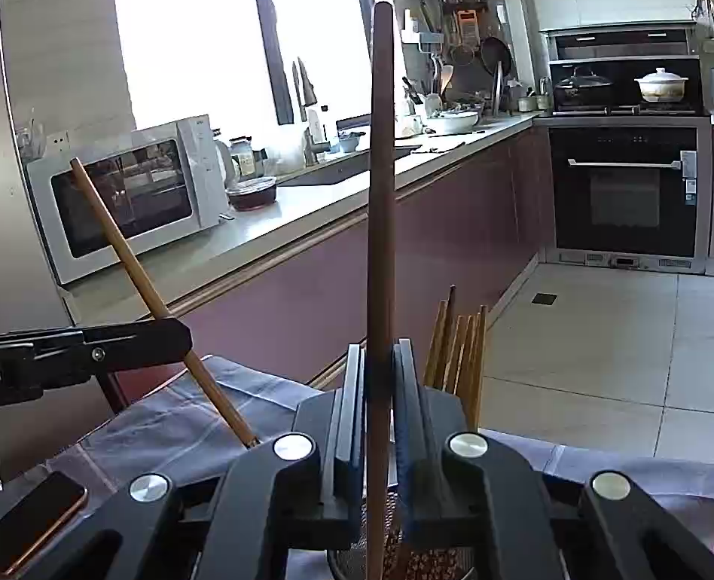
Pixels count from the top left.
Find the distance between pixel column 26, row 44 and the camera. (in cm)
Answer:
Approximately 85.7 centimetres.
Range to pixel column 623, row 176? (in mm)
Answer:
Somewhere near 1908 millimetres.
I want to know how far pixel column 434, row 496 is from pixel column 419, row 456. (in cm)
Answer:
They're about 0.9 centimetres apart.
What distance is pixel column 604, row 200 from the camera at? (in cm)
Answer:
About 203.2 centimetres.
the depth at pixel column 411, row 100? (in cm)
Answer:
The depth is 217.4 centimetres.
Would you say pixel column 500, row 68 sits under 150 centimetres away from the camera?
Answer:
no
